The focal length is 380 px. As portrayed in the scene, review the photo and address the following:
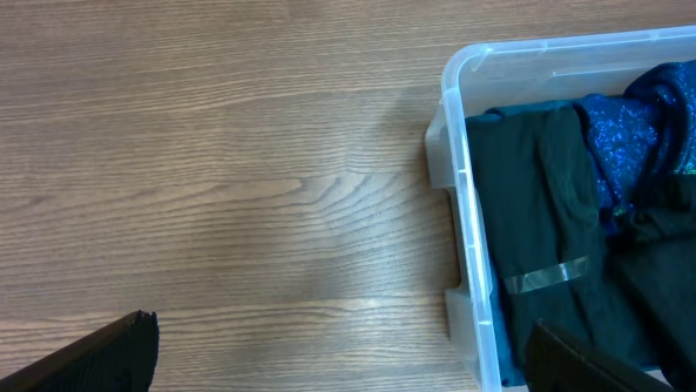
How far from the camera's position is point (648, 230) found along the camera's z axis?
290 millimetres

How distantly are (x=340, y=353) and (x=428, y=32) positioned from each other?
34.8 cm

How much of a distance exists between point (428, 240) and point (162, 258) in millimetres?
269

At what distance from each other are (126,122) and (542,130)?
1.282ft

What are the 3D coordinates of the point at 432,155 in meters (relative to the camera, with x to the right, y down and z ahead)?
(0.084, -0.040, 0.382)

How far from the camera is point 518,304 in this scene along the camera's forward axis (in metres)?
0.285

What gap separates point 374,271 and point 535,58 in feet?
0.764

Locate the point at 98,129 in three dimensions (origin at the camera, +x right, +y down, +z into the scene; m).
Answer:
(-0.259, -0.069, 0.387)

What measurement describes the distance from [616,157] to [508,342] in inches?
6.89

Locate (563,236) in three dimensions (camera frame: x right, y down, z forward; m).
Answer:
(0.158, 0.030, 0.280)

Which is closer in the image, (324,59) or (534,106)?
(534,106)

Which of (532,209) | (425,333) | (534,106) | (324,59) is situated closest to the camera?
(532,209)

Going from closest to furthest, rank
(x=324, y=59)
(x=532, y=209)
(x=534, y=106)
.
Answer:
(x=532, y=209), (x=534, y=106), (x=324, y=59)

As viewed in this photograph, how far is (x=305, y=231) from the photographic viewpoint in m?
0.386

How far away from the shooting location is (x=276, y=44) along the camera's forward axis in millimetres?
404

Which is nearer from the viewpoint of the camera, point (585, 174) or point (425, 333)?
point (585, 174)

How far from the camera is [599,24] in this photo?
0.422m

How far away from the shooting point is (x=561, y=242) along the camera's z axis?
11.09 inches

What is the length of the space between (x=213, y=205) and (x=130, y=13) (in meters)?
0.227

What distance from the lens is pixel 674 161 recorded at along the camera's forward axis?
294 millimetres

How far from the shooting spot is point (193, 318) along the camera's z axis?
372 mm

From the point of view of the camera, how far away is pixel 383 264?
386 mm
